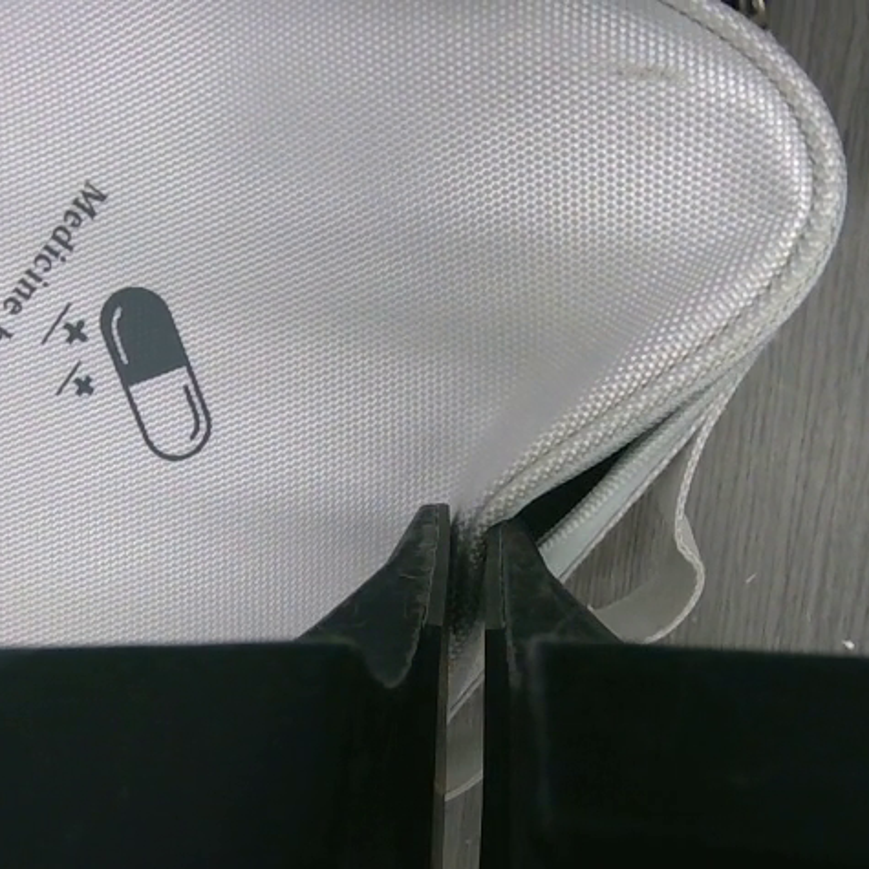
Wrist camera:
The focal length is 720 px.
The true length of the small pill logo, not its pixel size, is 0.041 metres.
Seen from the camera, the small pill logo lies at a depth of 0.163 metres.
